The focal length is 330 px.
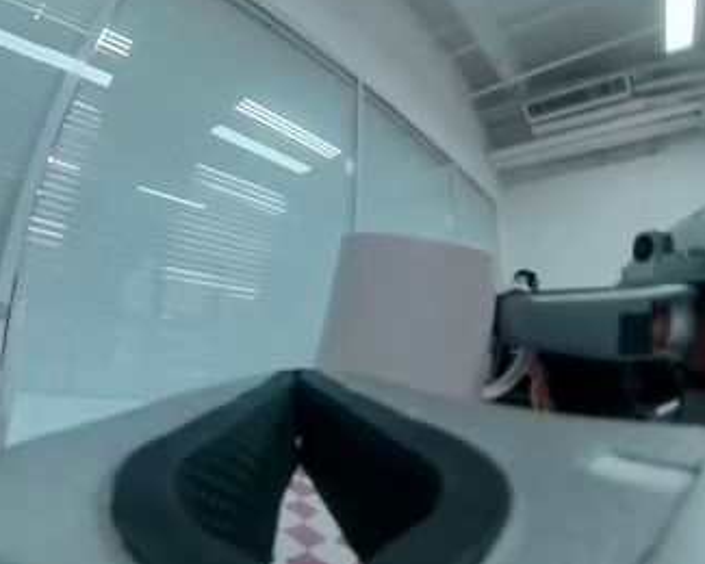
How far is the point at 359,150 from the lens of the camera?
62.62 inches

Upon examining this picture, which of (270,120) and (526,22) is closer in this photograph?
(270,120)

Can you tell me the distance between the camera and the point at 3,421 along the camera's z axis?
48.6 cm

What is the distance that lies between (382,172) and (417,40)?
1.554 metres

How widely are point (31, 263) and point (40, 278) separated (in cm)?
4.4

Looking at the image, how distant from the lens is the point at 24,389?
54.3cm

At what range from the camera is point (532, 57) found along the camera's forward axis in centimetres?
263.8

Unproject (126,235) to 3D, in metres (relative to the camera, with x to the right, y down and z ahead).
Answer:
(-0.608, -0.108, 0.748)

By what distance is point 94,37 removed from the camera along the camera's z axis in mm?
593

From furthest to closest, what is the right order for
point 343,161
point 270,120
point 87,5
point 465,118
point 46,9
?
point 465,118 → point 343,161 → point 270,120 → point 87,5 → point 46,9

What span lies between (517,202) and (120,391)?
3.957 meters

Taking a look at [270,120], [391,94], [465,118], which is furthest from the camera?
[465,118]

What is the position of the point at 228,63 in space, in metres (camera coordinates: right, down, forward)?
(-0.440, -0.816, 0.987)

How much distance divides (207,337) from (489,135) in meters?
3.811

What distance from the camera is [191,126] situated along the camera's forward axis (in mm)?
890

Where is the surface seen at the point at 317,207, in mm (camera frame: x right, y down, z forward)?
(-140, -313, 1348)

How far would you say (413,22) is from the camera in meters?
2.298

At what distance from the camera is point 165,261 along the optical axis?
2.769ft

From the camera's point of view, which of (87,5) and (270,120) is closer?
(87,5)

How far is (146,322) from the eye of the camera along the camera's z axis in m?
0.802

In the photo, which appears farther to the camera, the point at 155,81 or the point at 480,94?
the point at 480,94

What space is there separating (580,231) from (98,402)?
4.009m

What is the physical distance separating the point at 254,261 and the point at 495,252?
2.884 m
